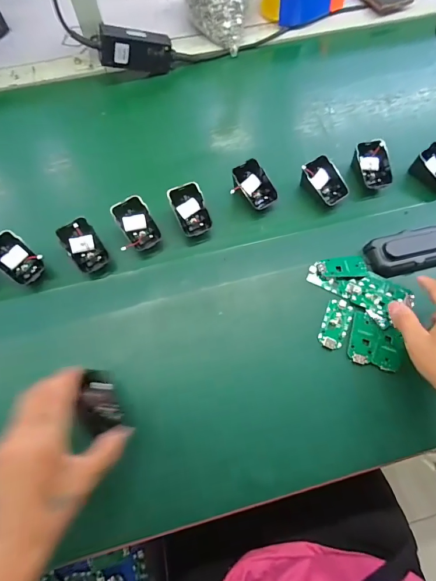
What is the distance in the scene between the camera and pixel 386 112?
579 mm

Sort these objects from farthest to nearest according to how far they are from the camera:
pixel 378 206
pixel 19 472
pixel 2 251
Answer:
pixel 378 206
pixel 2 251
pixel 19 472

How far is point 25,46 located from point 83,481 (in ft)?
2.467

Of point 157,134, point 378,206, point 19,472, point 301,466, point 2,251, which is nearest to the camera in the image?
point 19,472

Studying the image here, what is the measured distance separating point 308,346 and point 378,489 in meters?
0.339

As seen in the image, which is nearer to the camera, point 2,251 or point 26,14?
point 2,251

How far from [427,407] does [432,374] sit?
0.064 metres

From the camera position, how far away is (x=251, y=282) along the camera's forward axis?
17.43 inches

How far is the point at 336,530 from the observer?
0.577 meters

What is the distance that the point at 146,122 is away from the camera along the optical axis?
685mm

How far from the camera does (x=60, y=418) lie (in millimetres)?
306

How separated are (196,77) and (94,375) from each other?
60.4cm

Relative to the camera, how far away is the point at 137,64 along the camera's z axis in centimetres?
58.0

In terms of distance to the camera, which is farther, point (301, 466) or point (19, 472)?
point (301, 466)

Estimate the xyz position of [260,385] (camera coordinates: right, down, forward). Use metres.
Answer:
(0.053, 0.117, 0.428)

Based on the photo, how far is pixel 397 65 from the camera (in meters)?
0.636

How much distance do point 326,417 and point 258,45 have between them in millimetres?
632

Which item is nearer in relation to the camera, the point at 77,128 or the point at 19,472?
the point at 19,472

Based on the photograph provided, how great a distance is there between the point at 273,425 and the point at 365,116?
1.673 ft

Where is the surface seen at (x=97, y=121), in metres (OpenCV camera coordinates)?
(-0.228, -0.318, 0.654)

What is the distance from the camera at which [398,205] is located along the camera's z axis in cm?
51.6

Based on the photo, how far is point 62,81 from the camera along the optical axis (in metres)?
0.612

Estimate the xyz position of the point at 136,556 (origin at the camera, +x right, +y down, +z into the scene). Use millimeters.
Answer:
(-123, 402, 524)
